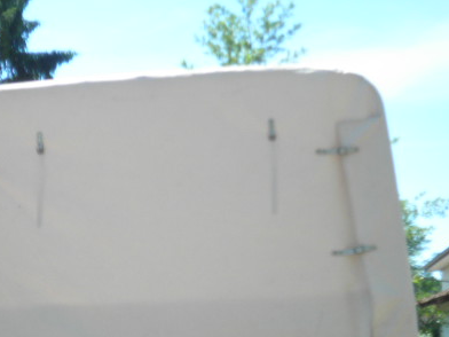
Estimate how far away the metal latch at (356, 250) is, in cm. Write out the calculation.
Opposite edges: (330, 253), (376, 247)
Real span: about 22.1 cm
Apparent span = sqrt((376 - 330)^2 + (253 - 247)^2) = 46 px
Focal length: about 990 px
Distance from the camera = focal length * real span / apparent span = 990 * 22.1 / 46 = 475.6 cm
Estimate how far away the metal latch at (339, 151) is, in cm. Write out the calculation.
Opposite edges: (315, 150), (358, 150)
Real span: about 20.7 cm
Apparent span = 358 - 315 = 43 px
Distance from the camera = focal length * real span / apparent span = 990 * 20.7 / 43 = 476.6 cm
